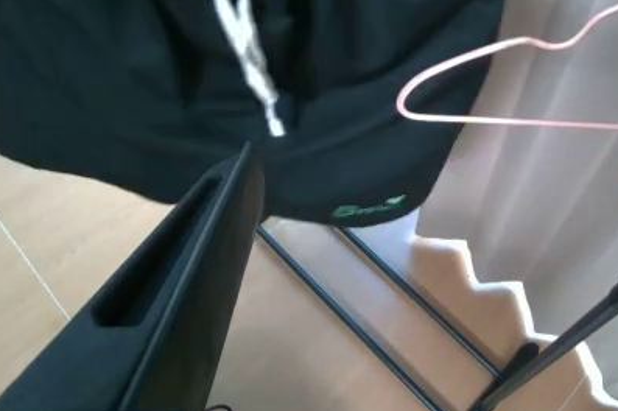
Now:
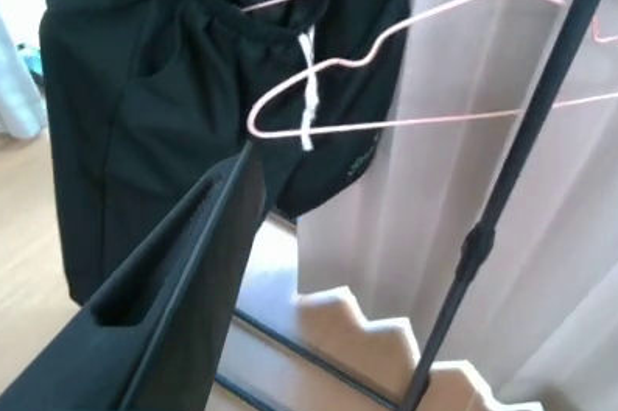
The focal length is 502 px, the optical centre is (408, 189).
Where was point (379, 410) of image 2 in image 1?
[480, 370]
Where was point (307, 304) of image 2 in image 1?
[423, 247]
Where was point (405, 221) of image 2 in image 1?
[546, 191]
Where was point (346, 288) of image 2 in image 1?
[464, 243]
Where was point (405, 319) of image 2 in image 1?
[519, 284]
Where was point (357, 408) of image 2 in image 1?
[457, 363]
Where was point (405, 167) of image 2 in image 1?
[561, 135]
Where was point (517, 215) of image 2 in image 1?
out of view
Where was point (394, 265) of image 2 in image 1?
[523, 231]
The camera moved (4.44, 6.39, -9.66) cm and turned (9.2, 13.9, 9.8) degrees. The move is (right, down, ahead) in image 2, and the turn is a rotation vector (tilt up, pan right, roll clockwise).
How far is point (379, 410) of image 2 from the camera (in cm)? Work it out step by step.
Match in image 1: (480, 370)
Lens distortion: small
With the camera's turn undone = (480, 370) rotated by (-9.2, -13.9, -9.8) degrees = (397, 459)
Shift in y = 459 - 410 = 49 px
Pixels from centre = 459 - 189 = 270 px
Depth = (focal length × move down - pixels from centre × move ahead) / shift = (502 × 6.39 - 270 × (-9.66)) / 49 = (3207.78 - (-2608.2)) / 49 = 5815.98 / 49 = 118.7 cm
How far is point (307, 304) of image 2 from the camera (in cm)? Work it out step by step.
Match in image 1: (423, 247)
Lens distortion: small
With the camera's turn undone = (423, 247) rotated by (-9.2, -13.9, -9.8) degrees = (316, 340)
Shift in y = 340 - 304 = 36 px
Pixels from centre = 340 - 189 = 151 px
Depth = (focal length × move down - pixels from centre × move ahead) / shift = (502 × 6.39 - 151 × (-9.66)) / 36 = (3207.78 - (-1458.66)) / 36 = 4666.44 / 36 = 129.6 cm
